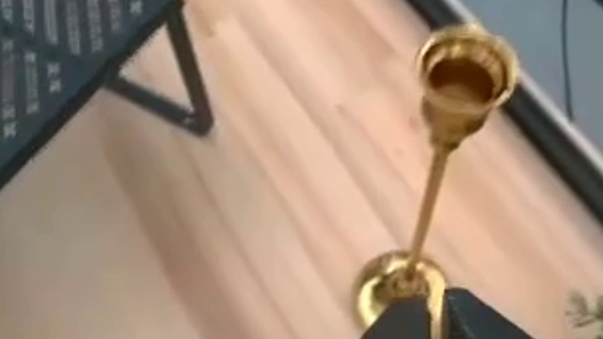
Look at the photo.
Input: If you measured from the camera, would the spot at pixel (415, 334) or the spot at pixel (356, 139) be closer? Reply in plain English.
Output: The nearer one is the spot at pixel (415, 334).
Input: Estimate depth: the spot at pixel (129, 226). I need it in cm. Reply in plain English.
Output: Somewhere near 45.2 centimetres.
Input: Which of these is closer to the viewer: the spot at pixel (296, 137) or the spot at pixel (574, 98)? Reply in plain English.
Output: The spot at pixel (296, 137) is nearer.
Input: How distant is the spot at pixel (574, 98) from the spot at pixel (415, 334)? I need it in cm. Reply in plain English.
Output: About 161.7 centimetres apart.
